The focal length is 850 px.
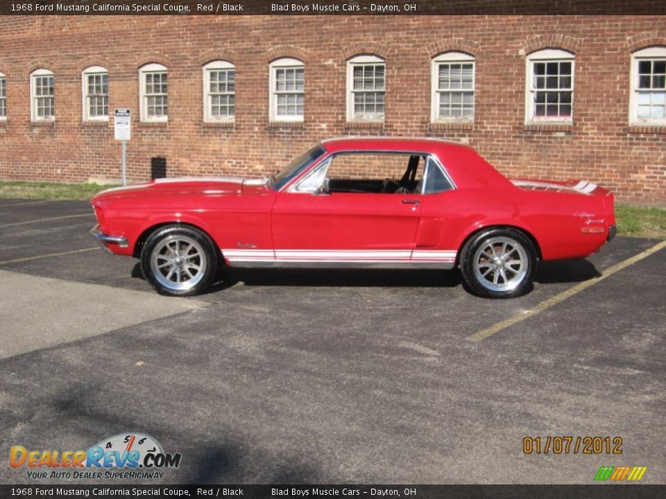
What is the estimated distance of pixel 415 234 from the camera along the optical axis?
825cm

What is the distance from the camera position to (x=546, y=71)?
17.3m

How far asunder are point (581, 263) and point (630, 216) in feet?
16.3

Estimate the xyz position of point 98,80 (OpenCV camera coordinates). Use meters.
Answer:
(-6.30, -4.53, 22.69)

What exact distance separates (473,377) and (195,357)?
6.54 ft

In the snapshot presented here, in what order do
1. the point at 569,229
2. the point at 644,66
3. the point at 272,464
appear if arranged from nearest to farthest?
the point at 272,464 → the point at 569,229 → the point at 644,66

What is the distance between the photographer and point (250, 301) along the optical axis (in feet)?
26.6

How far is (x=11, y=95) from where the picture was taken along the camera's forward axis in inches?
958

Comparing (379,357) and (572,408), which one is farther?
(379,357)

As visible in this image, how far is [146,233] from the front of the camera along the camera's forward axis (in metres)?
8.36

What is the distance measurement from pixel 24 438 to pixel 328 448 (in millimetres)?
1646

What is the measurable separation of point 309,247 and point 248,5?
13.4 m

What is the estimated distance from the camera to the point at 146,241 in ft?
27.2

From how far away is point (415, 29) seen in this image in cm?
1828

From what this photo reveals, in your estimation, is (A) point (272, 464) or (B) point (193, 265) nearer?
(A) point (272, 464)

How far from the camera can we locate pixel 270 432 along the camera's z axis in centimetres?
468

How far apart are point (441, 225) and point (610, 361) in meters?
2.56

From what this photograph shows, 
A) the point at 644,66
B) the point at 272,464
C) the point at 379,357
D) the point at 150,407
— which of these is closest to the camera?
the point at 272,464

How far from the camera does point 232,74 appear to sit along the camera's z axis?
20.6 meters

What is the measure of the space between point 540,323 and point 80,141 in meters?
18.4

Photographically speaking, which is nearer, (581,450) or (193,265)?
(581,450)

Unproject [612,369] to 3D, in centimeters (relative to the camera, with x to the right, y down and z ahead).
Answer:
(196, 84, 591)

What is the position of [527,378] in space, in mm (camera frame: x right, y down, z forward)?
(1316, 870, 5715)
